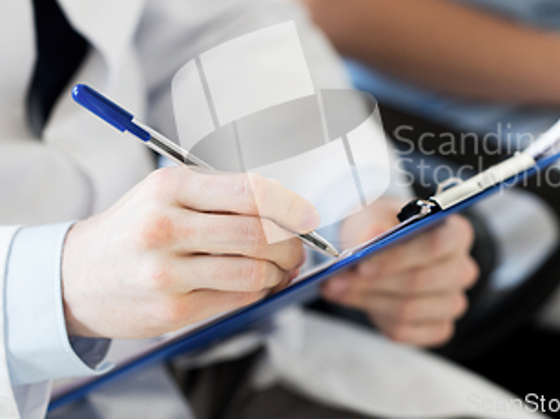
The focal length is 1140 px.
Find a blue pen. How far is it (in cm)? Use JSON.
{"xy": [163, 144], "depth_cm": 45.3}
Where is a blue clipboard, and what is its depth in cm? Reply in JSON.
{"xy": [285, 296], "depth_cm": 55.0}
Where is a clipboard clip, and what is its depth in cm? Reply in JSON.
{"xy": [484, 177], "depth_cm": 52.2}
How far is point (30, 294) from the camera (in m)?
0.495
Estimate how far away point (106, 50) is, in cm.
62.9
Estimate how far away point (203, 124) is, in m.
0.465
